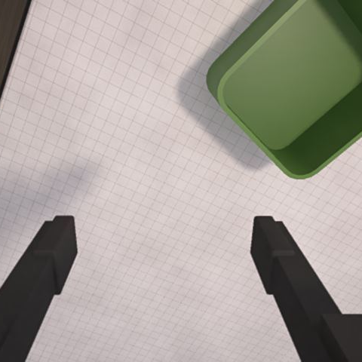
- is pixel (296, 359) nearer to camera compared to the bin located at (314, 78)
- no
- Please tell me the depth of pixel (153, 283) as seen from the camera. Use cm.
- 38.5 cm
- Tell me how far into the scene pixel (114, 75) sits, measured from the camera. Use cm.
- 29.4 cm
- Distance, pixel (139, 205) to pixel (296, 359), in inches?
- 11.4 in
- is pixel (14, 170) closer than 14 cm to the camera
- no
